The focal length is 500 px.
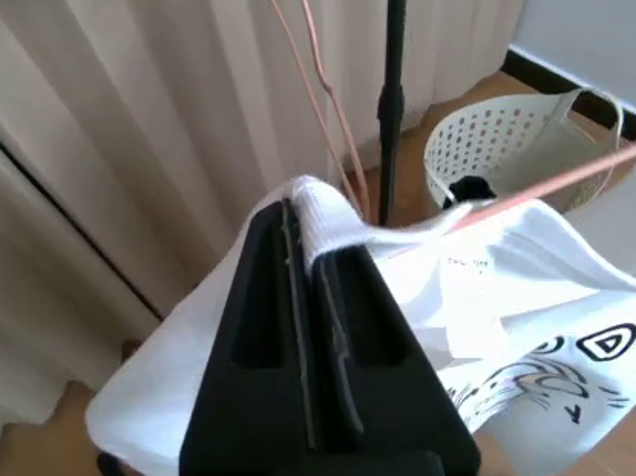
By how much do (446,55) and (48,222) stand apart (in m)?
1.14

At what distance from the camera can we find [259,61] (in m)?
0.96

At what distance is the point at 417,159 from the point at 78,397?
3.996 feet

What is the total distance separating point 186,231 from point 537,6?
1242 mm

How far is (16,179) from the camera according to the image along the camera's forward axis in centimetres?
76.3

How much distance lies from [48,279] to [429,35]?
3.581 ft

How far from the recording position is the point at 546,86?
1691 millimetres

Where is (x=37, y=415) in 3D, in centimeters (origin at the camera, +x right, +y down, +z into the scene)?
(-73.2, 46.5, 122.1)

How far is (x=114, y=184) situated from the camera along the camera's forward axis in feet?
3.00

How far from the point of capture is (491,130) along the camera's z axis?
1.34 m

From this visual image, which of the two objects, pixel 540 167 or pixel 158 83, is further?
pixel 540 167

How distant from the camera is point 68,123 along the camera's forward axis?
2.512 ft

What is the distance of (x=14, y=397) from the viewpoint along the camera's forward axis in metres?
1.13

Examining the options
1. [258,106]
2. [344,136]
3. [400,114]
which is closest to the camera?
[400,114]

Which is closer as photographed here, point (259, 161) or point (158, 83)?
point (158, 83)

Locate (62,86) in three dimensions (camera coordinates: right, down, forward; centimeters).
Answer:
(-39.4, -23.4, 72.5)

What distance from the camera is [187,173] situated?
101.8cm

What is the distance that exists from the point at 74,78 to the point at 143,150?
0.20 m

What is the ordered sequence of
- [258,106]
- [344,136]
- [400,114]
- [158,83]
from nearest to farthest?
1. [400,114]
2. [158,83]
3. [258,106]
4. [344,136]

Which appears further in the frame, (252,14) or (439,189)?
(439,189)

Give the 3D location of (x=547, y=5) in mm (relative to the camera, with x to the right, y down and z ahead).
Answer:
(665, -683, 1541)

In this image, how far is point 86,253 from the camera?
941 mm

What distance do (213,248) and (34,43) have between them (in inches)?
26.25
